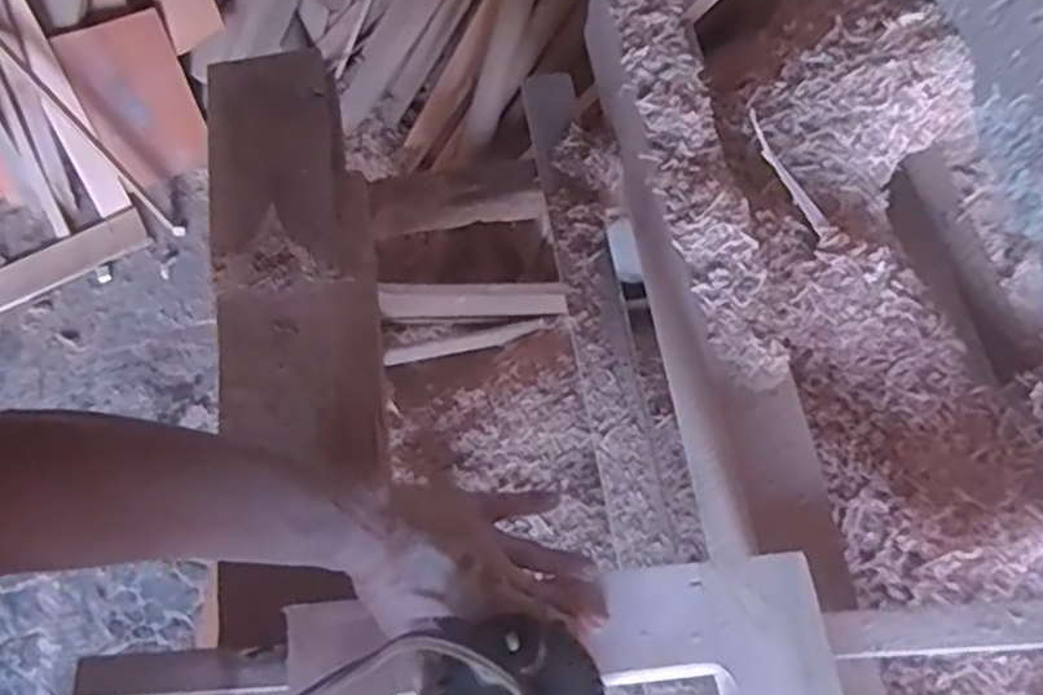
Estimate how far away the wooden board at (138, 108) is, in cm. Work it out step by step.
Endpoints: (99, 21), (170, 179)
True size ≈ 31.5 cm
Size in pixels = √((170 − 99)² + (179 − 21)²) = 173 px
Focal length ≈ 820 px
Distance from the camera = focal length × true size ÷ size in pixels = 820 × 31.5 ÷ 173 = 149.3 cm
